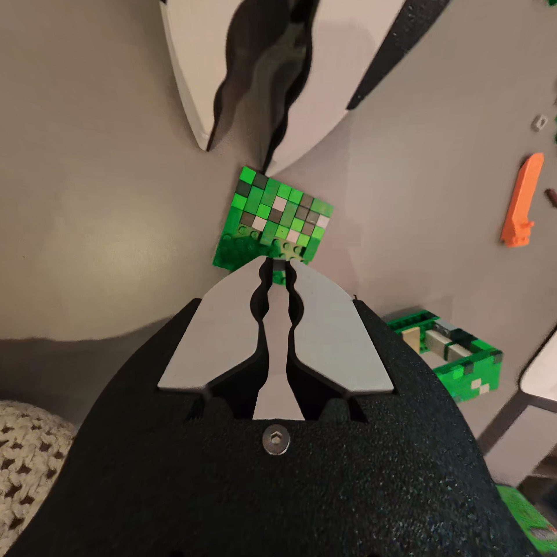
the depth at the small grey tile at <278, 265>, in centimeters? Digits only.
15
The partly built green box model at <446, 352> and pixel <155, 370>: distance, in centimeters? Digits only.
21
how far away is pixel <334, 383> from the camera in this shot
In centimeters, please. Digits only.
6
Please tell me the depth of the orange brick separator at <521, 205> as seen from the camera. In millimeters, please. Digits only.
193
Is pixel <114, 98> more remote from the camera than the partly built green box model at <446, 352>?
no
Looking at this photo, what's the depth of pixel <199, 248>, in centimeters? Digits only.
15
